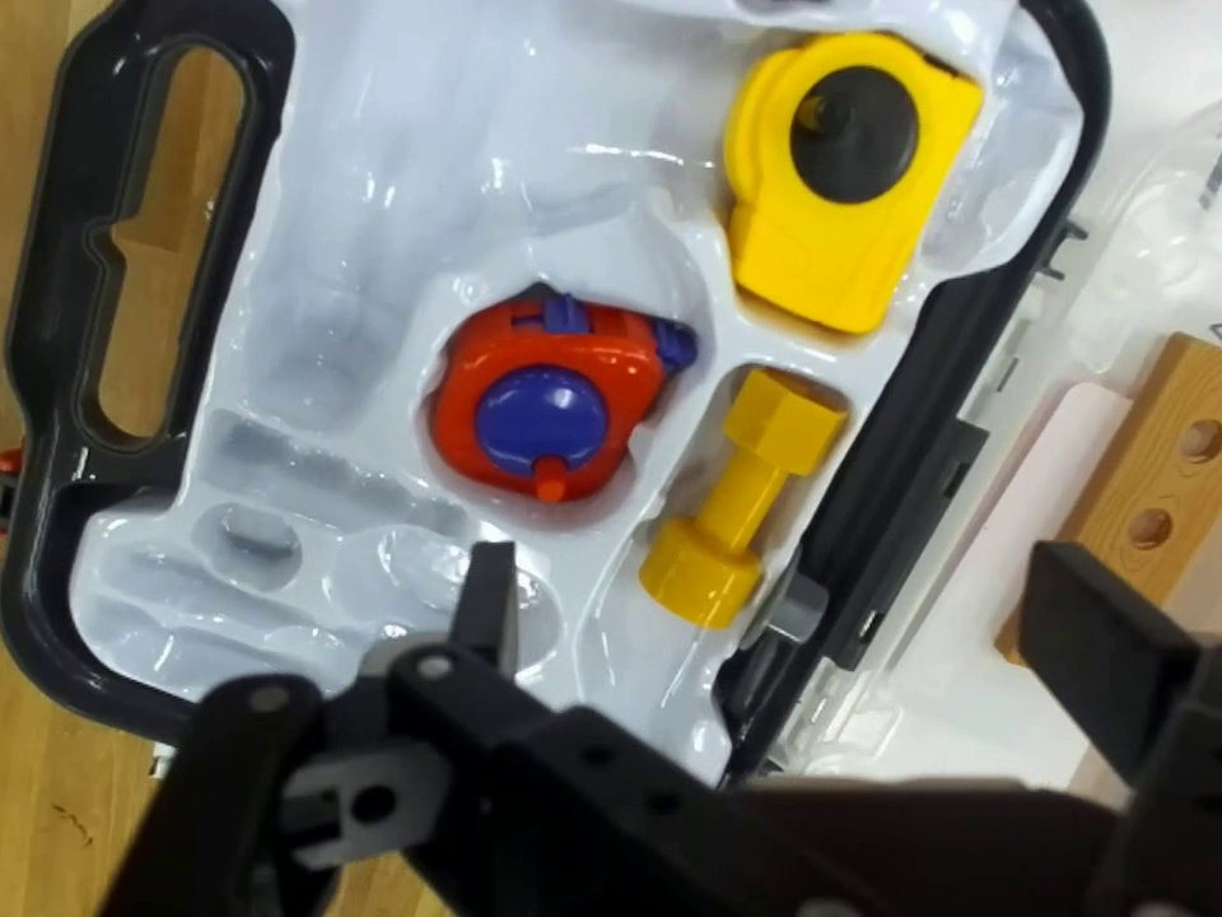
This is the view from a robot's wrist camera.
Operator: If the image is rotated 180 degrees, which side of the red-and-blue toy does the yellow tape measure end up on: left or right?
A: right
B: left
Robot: B
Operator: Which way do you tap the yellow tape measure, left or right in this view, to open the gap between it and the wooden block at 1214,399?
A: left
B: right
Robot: A
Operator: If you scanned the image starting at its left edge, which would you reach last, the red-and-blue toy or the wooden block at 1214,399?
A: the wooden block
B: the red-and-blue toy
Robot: A
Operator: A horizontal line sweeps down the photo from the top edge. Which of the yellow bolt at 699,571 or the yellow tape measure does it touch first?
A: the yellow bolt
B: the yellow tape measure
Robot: B
